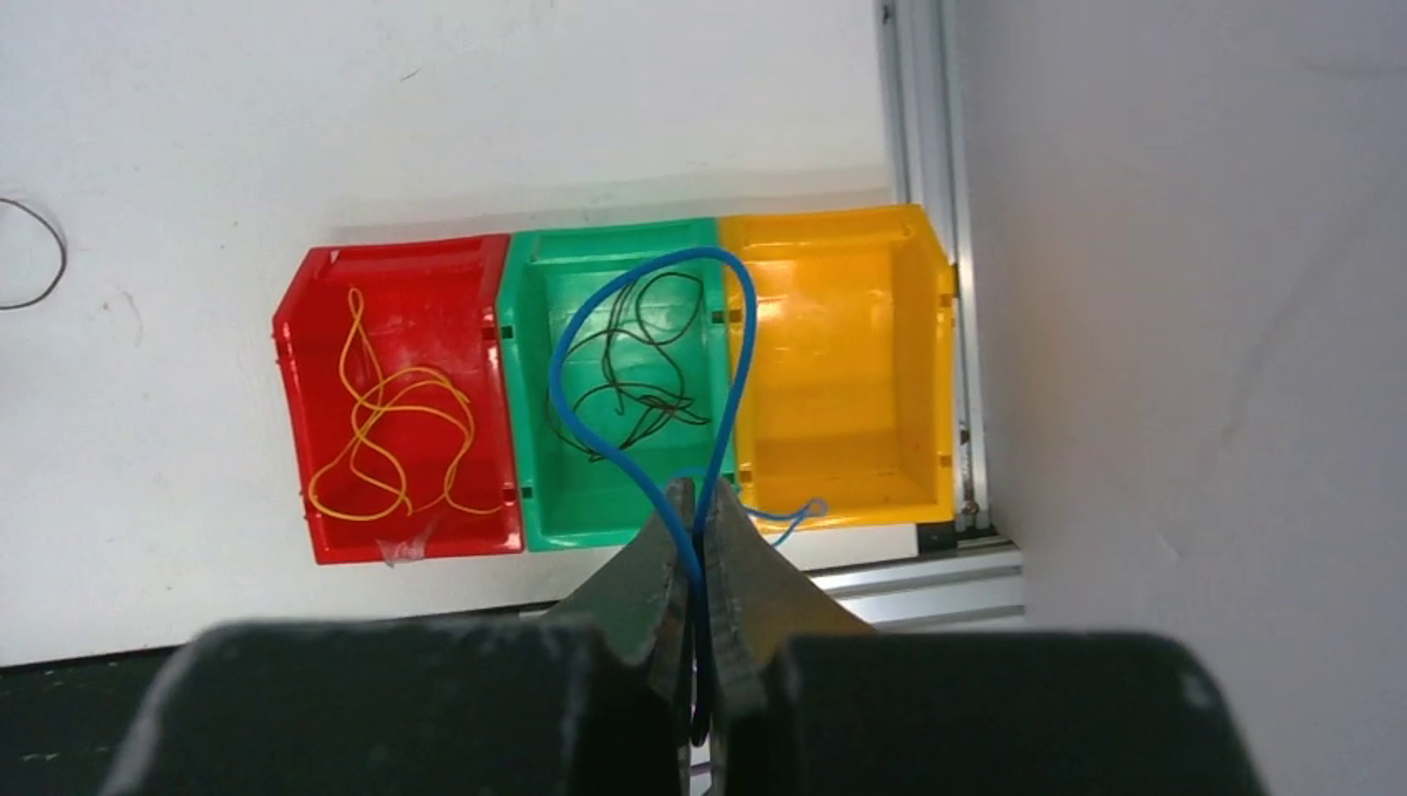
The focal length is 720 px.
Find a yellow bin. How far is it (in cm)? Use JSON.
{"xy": [842, 440], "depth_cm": 46.8}
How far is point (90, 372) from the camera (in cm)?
46.0
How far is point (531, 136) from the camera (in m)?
0.439
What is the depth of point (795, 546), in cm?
48.9
